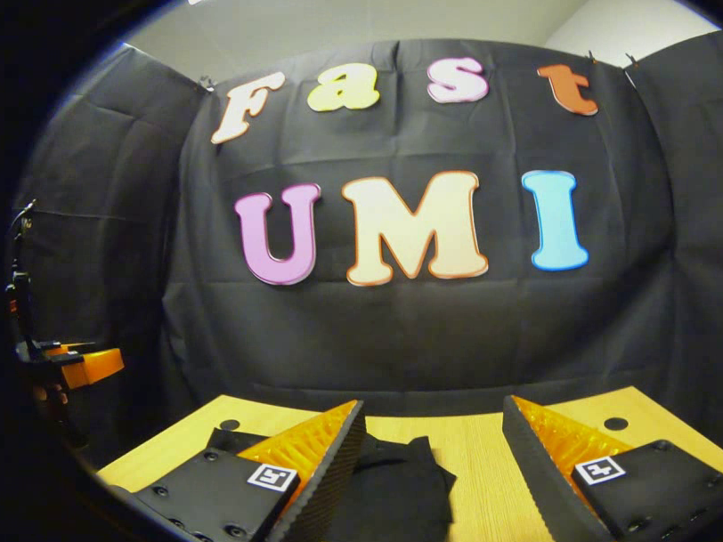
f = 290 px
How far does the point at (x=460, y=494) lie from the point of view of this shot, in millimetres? About 288 mm from the camera.
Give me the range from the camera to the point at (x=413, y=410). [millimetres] I'd estimate 732 mm.
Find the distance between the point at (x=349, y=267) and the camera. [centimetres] Maybe 76 cm.
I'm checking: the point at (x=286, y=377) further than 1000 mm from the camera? no
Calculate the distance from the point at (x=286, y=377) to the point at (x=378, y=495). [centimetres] ~57 cm
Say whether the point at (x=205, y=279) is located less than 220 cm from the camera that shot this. yes
